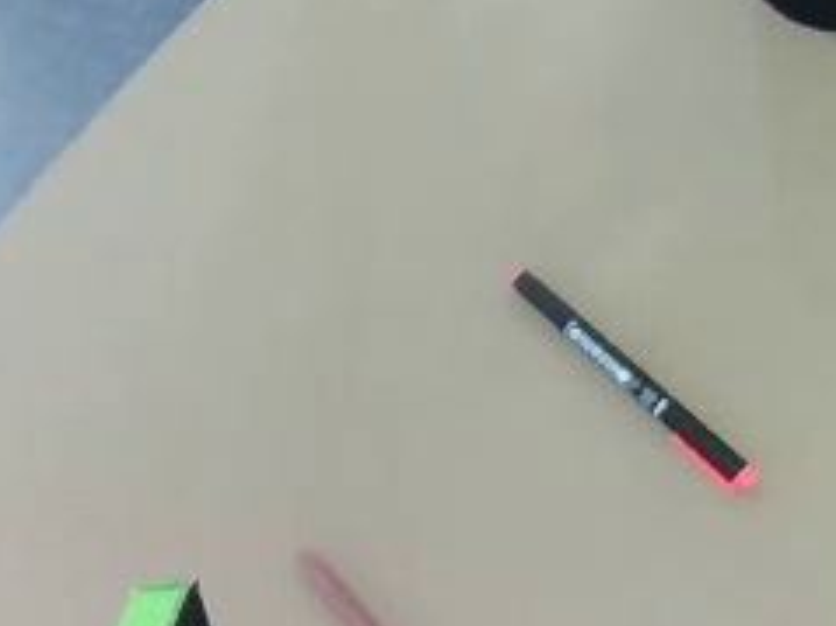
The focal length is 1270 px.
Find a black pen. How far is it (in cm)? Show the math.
Location: (613, 361)
Endpoints: (520, 270), (750, 489)
Span in pixels = sqrt((750 - 520)^2 + (489 - 270)^2) = 318 px
Real span: about 13.6 cm
Depth = focal length * real span / span in pixels = 1270 * 13.6 / 318 = 54.3 cm
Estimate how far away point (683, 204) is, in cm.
56.6
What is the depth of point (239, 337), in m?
0.555
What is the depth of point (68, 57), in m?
1.723
